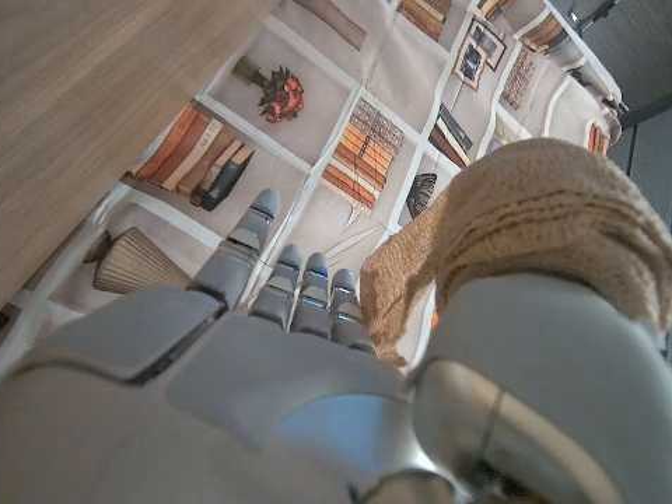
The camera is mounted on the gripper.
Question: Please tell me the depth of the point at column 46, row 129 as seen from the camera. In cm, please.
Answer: around 25.7cm

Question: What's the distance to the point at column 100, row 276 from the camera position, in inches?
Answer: around 14.5in

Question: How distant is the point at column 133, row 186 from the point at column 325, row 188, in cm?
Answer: around 26.6cm

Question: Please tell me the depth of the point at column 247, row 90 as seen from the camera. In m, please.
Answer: around 0.500m

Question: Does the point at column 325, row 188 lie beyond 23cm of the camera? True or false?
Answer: true

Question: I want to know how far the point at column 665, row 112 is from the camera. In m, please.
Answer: around 1.496m

